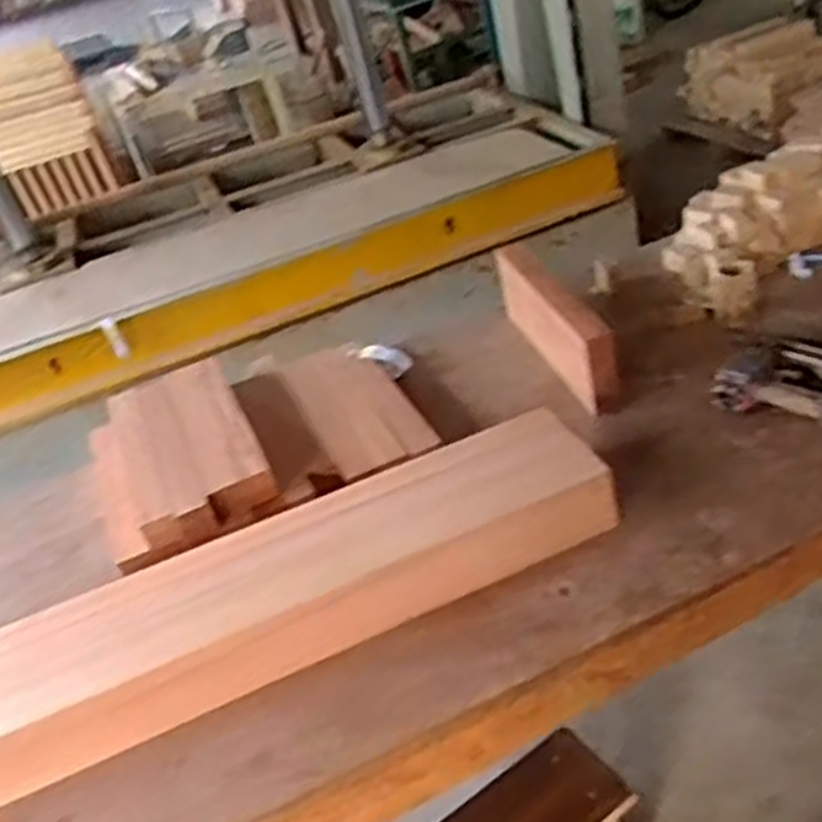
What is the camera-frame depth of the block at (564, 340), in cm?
137.7
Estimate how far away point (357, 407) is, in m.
1.356
